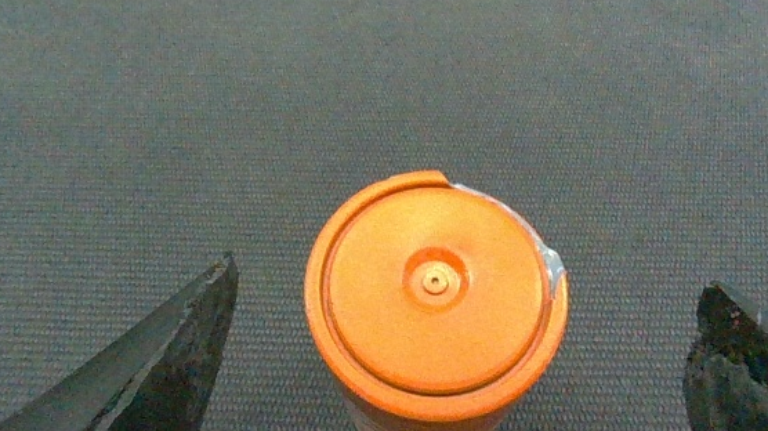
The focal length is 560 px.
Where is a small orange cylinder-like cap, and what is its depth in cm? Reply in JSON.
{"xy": [435, 290], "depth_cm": 9.5}
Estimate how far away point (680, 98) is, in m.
0.233
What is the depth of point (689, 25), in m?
0.262
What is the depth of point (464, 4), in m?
0.272
